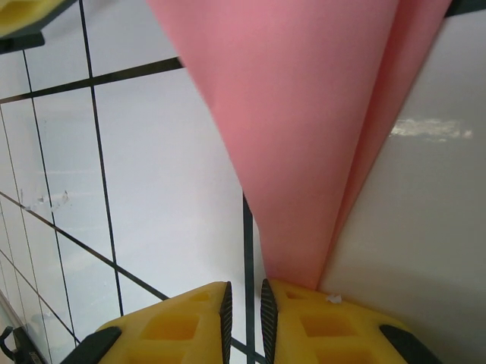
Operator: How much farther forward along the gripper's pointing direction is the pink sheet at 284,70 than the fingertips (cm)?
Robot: 0.7 cm
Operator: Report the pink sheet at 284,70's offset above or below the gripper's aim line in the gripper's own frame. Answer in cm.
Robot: up 6.5 cm
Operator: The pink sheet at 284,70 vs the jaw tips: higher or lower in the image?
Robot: higher
